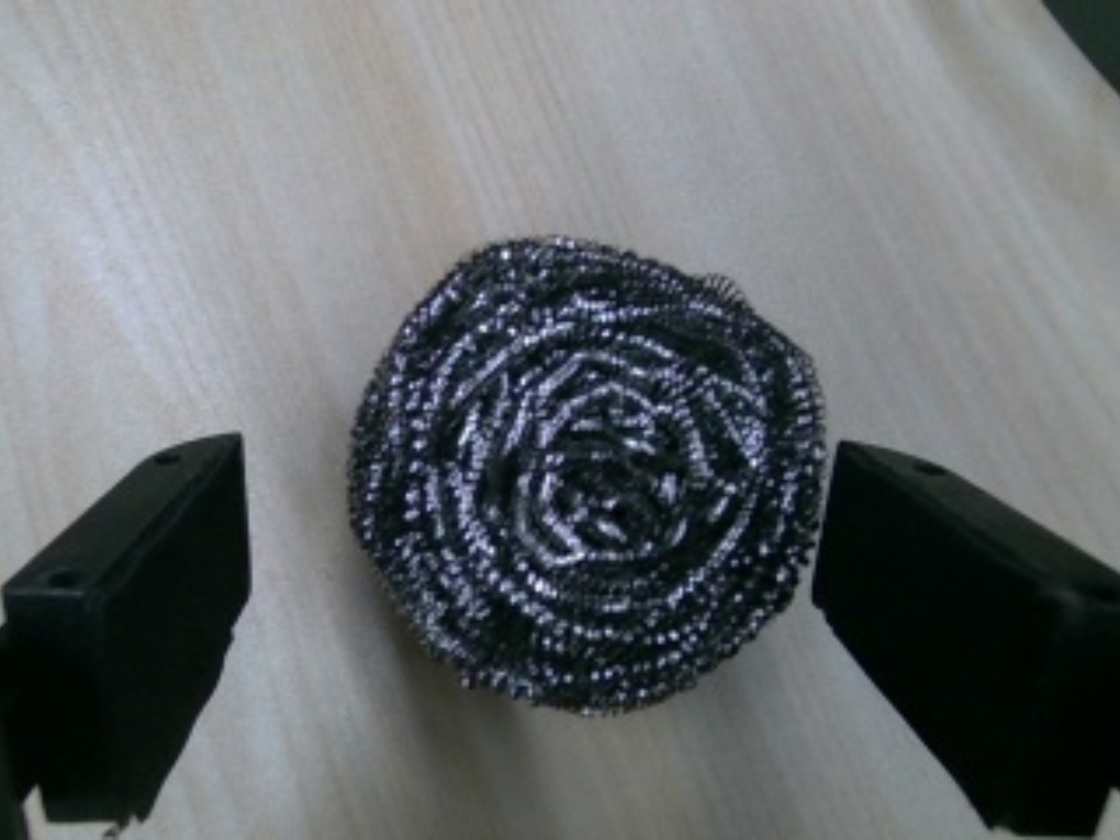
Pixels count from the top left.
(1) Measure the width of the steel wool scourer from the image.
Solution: approx. 0.058 metres
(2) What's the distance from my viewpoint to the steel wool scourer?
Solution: approx. 0.086 metres
